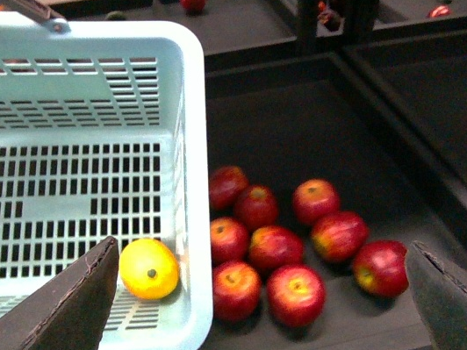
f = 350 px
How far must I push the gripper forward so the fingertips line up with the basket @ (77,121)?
Counting only the direction the gripper points, the basket is ahead of the jaw tips by 13.1 in.
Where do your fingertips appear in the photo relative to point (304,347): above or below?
In the photo, the fingertips are above point (304,347).
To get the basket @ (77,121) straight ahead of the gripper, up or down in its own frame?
For pointing at the basket @ (77,121), the required vertical shift in the gripper's frame is down.
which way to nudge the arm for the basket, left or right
Measured against the claw, the basket lies left.
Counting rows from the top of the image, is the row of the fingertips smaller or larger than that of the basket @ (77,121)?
The row number is larger for the fingertips.
